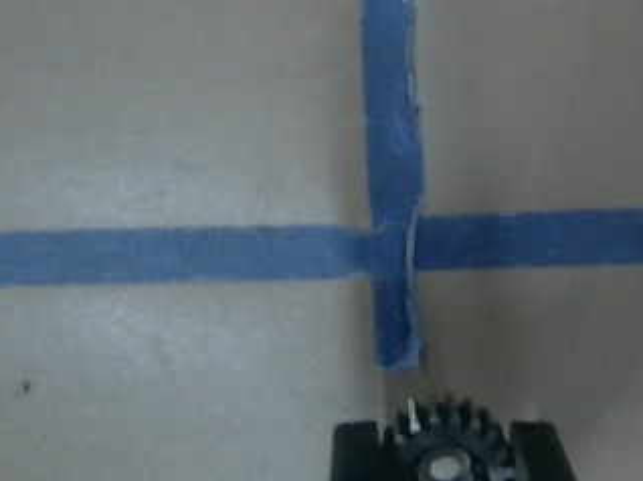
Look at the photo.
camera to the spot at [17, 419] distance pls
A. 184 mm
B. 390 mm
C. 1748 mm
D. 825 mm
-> A
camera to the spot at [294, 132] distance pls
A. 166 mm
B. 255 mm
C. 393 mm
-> A
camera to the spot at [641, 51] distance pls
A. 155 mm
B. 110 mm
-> A
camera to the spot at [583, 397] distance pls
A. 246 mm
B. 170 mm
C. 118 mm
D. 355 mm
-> B
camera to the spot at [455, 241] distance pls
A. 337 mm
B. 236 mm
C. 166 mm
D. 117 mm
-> C
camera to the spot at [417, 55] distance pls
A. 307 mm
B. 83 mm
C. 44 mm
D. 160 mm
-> D
